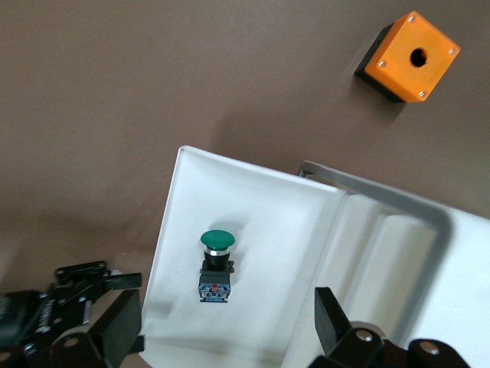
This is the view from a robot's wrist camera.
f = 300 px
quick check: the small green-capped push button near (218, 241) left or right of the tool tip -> Left, as far as I can tell.
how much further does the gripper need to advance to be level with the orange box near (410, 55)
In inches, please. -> About 8.3 inches, forward only.
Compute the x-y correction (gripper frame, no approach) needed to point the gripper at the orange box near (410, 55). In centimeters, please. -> Aligning the claw with the orange box near (410, 55) in the gripper's frame takes 21.0 centimeters to the right and 19.2 centimeters up.
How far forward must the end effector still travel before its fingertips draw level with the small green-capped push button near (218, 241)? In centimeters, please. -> 16.4 centimeters.
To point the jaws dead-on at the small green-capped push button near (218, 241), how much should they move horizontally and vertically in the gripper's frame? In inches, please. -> You'd move 0.7 inches to the left and 0.8 inches down.
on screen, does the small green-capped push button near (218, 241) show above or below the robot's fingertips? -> In the shot, the small green-capped push button near (218, 241) is above the robot's fingertips.
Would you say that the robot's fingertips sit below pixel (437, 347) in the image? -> No.
